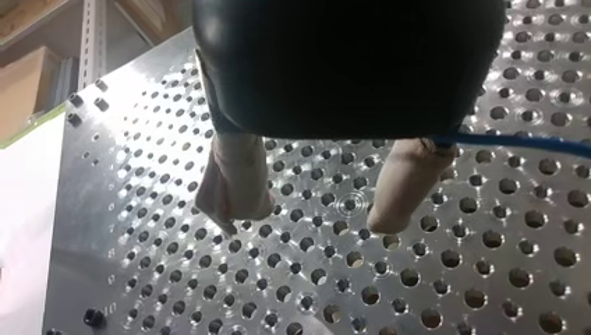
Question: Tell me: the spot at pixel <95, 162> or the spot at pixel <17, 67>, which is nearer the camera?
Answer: spot at pixel <95, 162>

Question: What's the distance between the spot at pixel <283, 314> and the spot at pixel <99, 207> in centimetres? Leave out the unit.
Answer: 17.4

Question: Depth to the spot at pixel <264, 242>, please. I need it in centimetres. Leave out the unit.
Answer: 23.3

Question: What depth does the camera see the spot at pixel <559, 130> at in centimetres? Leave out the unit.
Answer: 20.3

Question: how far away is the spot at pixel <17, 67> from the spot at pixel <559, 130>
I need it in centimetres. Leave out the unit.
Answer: 160.0

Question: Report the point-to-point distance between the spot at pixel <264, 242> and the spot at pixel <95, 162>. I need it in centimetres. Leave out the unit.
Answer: 18.3

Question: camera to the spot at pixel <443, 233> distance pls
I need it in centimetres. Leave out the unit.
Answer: 19.7

